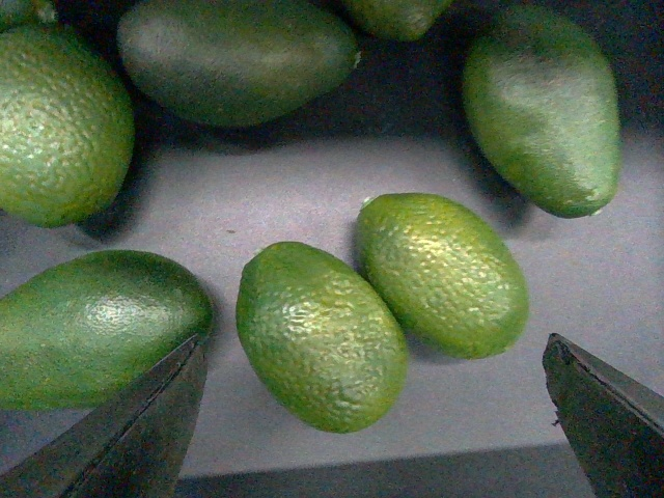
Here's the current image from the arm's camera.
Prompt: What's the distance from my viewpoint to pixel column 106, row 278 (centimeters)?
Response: Looks like 14.0 cm.

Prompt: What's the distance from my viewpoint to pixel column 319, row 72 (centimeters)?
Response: Looks like 16.4 cm.

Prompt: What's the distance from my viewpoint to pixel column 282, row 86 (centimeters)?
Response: Looks like 16.1 cm.

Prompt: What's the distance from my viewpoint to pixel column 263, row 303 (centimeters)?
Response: Looks like 14.7 cm.

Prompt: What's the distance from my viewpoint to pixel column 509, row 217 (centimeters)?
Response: Looks like 20.1 cm.

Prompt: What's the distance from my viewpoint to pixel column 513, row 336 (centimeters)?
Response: Looks like 15.9 cm.

